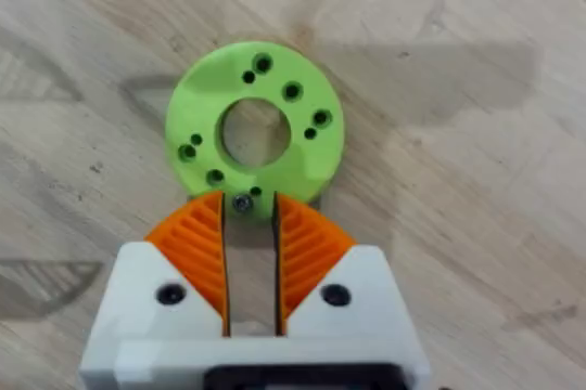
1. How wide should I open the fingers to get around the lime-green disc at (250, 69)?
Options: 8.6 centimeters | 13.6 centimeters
8.6 centimeters
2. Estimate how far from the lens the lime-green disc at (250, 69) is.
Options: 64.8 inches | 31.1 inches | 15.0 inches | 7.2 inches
7.2 inches
